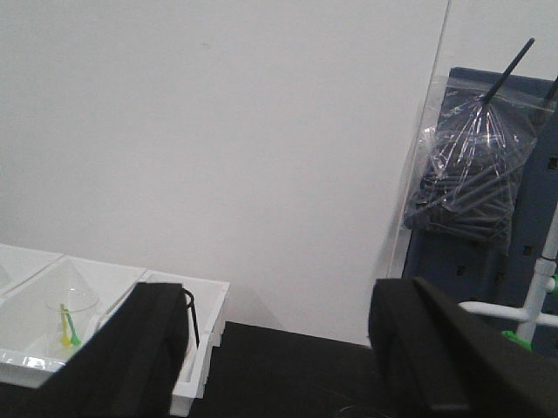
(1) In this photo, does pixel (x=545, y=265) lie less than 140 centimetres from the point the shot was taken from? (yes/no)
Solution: yes
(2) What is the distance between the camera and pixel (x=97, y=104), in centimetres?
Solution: ~79.0 centimetres
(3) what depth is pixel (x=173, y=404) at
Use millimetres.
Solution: ~589 millimetres
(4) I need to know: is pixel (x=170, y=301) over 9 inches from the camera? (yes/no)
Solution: no
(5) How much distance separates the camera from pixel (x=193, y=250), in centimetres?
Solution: ~83.9 centimetres
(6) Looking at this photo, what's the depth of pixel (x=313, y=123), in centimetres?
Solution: ~76.6 centimetres
